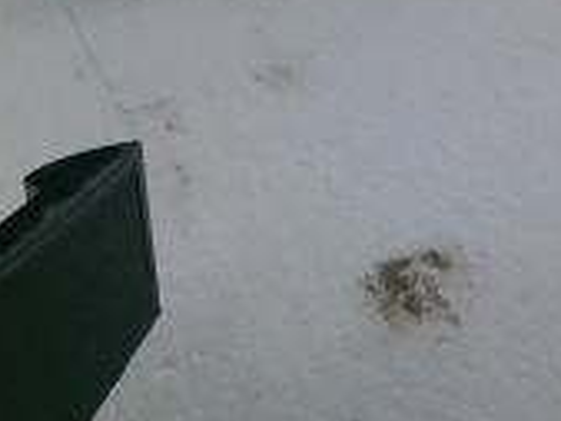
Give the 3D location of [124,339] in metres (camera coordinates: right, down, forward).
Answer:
(-0.018, 0.015, 0.092)

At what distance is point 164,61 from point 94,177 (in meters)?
0.130

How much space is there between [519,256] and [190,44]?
0.111 meters

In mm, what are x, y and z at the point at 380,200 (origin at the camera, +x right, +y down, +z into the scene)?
(26, -3, 183)

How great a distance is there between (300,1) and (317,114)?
0.154 ft

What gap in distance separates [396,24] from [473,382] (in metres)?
0.114

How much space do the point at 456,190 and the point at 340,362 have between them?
0.180 feet

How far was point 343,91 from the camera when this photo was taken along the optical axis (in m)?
0.203

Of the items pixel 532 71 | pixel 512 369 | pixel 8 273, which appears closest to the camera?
pixel 8 273

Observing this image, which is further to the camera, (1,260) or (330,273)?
(330,273)

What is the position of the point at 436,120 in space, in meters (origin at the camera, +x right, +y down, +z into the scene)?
(0.044, -0.025, 0.197)

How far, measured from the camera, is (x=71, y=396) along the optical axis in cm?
8.1

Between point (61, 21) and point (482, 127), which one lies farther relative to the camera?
point (61, 21)

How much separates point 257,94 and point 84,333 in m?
0.129

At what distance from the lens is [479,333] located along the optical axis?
0.534 ft

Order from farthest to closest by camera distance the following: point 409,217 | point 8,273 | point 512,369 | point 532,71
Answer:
1. point 532,71
2. point 409,217
3. point 512,369
4. point 8,273

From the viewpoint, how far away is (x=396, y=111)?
0.653 ft

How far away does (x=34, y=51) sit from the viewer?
0.698 feet

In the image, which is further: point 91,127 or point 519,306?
point 91,127

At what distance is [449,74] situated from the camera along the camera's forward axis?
8.11 inches

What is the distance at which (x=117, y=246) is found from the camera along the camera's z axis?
0.089 metres

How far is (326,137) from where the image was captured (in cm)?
19.4

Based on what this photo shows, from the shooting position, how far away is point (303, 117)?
19.8cm
